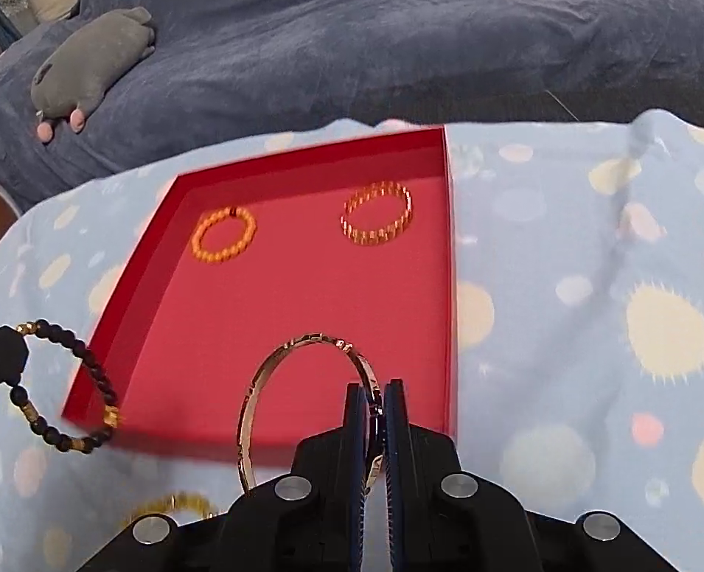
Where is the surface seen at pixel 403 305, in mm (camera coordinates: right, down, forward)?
(32, 12, 287)

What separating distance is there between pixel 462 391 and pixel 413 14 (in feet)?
2.590

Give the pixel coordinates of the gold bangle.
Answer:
(300, 373)

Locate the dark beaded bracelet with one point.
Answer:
(67, 388)

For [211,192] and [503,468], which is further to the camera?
[211,192]

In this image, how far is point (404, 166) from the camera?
35.3 cm

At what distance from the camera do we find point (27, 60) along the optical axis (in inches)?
39.37

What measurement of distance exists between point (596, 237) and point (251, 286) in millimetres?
250

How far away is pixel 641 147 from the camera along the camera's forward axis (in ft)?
1.003

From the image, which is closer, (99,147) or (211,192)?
(211,192)

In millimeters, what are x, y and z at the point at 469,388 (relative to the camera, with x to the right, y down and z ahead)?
(63, 56, 239)

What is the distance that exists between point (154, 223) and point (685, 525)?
414mm

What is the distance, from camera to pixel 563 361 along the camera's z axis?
0.744ft

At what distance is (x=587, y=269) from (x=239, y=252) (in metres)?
0.262

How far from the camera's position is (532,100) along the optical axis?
0.408 metres

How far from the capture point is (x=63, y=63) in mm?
921

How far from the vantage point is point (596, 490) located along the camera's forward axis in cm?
17.9

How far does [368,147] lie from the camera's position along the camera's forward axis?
1.135ft

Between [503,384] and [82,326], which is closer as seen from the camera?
[503,384]
